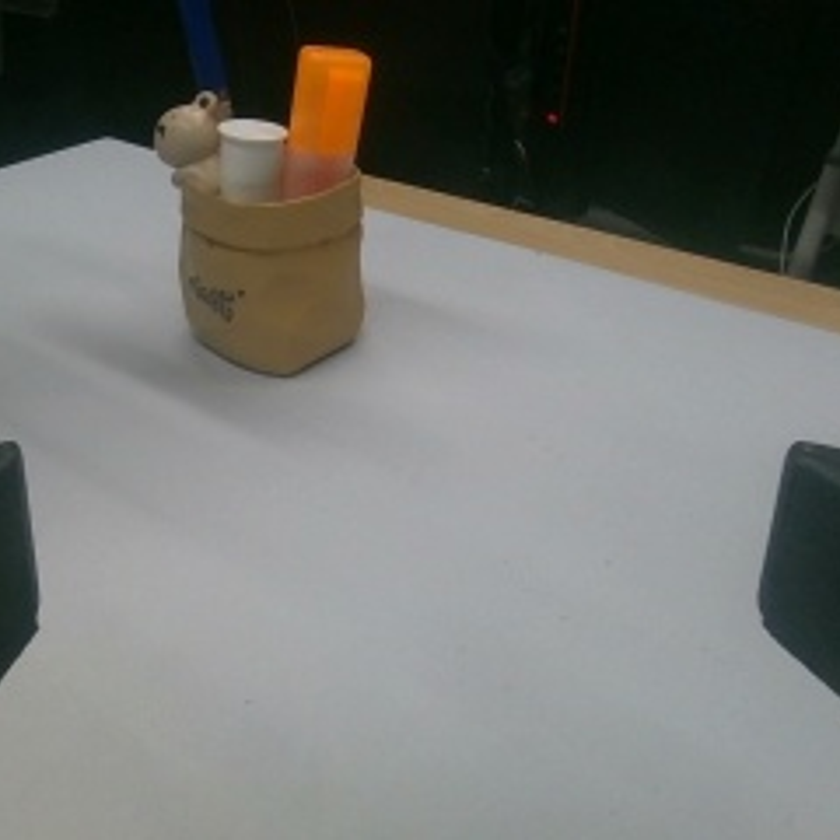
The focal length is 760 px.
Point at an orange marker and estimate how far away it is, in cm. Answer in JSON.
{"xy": [327, 106], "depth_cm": 28.1}
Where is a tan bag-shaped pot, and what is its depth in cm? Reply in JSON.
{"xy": [267, 285], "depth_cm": 30.3}
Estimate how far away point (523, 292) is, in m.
0.390
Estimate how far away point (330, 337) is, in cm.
32.8
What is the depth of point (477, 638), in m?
0.214
